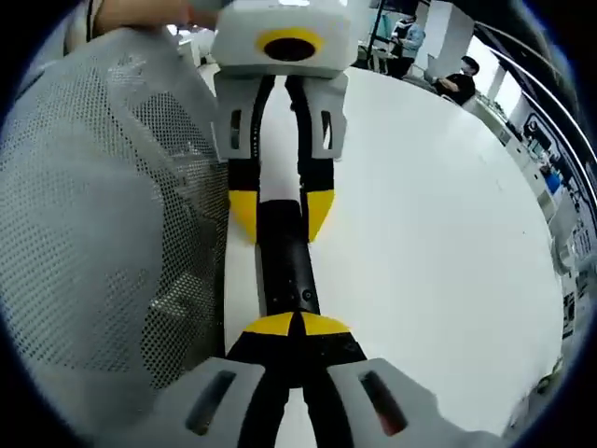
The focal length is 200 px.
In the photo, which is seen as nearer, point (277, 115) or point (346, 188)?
point (346, 188)

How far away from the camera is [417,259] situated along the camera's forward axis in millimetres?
172

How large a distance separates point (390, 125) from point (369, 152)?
0.121 meters

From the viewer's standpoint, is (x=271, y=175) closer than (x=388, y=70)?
Yes

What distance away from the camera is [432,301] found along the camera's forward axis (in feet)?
0.492

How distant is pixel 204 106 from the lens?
0.637 feet

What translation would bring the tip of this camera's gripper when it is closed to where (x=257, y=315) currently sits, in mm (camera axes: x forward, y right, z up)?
(10, -41, -14)

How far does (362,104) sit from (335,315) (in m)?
0.387

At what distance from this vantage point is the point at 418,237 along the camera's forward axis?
185 millimetres

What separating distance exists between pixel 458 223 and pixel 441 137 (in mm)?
248

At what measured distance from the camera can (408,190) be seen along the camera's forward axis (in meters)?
0.217

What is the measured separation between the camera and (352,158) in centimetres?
23.5

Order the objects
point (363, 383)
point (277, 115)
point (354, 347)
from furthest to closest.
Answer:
point (277, 115) > point (354, 347) > point (363, 383)

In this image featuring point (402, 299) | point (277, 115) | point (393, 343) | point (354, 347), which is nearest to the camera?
point (354, 347)

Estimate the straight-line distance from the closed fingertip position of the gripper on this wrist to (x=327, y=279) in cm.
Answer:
3.5

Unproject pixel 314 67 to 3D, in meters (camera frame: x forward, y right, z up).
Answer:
(0.089, 0.011, 0.093)

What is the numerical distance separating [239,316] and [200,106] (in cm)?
23.2

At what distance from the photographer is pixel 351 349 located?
0.068 m

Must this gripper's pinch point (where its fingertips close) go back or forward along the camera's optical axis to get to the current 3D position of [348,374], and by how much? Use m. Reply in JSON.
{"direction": "back", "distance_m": 0.077}

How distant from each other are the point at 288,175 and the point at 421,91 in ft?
2.470

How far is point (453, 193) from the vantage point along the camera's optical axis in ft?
0.752

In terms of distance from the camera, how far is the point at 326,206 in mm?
150

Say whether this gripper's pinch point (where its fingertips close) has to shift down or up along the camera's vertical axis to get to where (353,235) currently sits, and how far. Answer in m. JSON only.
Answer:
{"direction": "up", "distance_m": 0.045}

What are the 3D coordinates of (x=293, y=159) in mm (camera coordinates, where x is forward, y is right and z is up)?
(224, -3, 77)

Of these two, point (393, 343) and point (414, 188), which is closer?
point (393, 343)

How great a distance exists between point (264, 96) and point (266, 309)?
0.159 meters

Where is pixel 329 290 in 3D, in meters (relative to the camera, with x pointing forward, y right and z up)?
(0.153, 0.027, -0.054)
